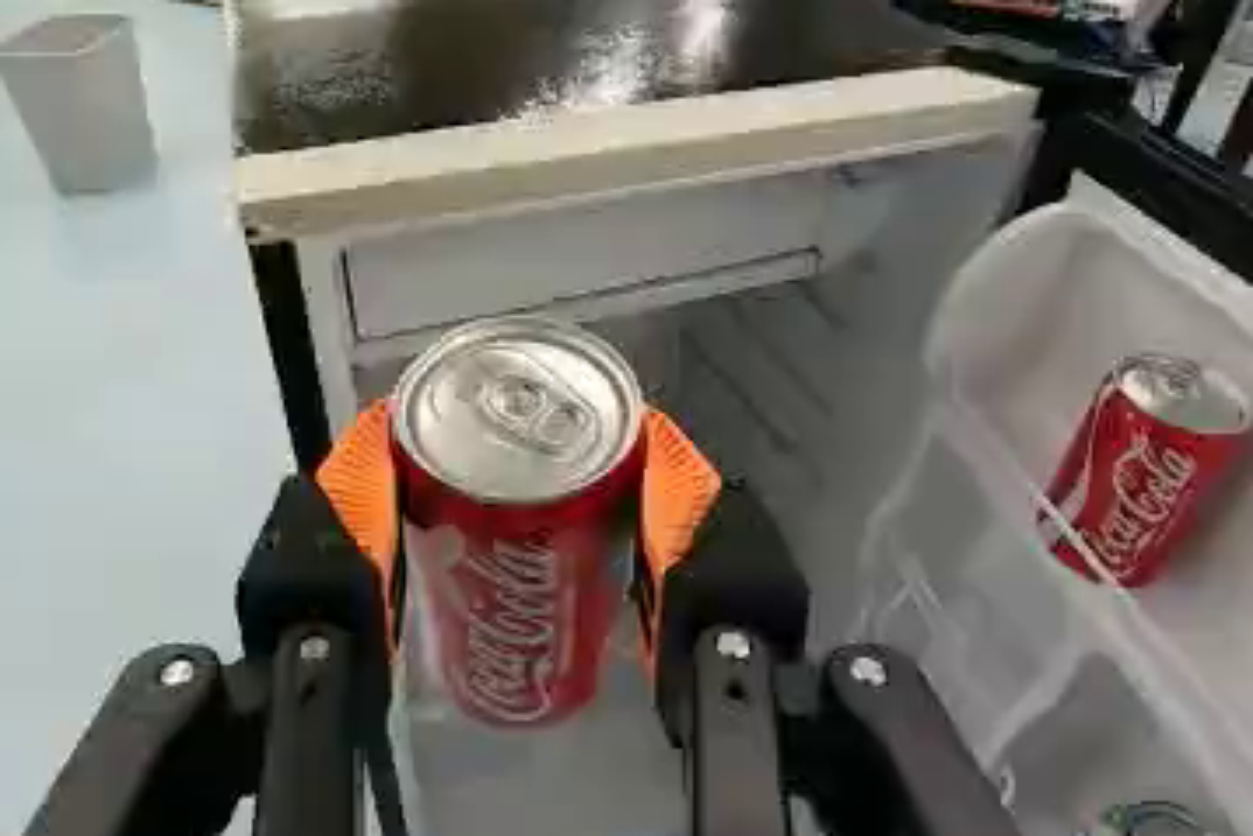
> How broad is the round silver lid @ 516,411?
5.5 centimeters
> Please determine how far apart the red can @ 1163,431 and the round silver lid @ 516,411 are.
31.5 centimeters
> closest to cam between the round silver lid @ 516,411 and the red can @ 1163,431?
the round silver lid
